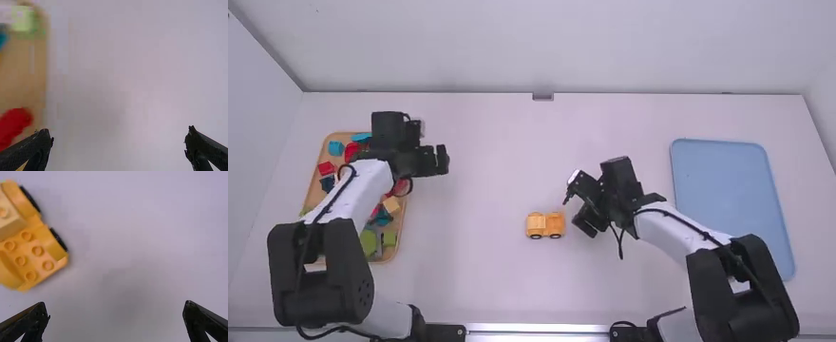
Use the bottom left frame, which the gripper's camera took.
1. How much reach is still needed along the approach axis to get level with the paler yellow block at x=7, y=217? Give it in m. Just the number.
0.040
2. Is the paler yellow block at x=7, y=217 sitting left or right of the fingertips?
left
